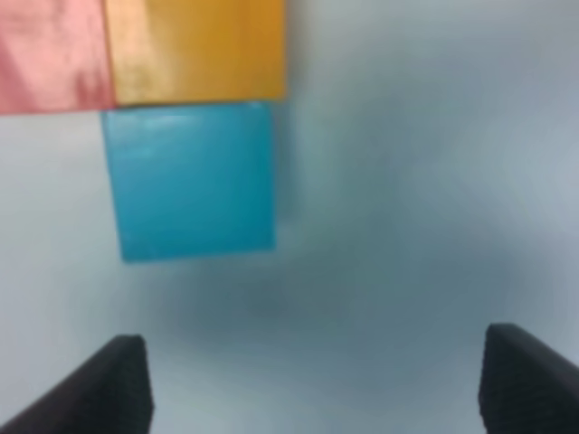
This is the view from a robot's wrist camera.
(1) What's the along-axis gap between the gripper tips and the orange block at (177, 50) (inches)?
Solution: Roughly 1.6 in ahead of the tips.
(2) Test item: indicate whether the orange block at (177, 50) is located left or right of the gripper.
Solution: Pretty sure it's left.
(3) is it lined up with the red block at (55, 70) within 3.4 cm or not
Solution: no
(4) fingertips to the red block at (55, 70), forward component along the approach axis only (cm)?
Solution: Roughly 3.8 cm ahead of the tips.
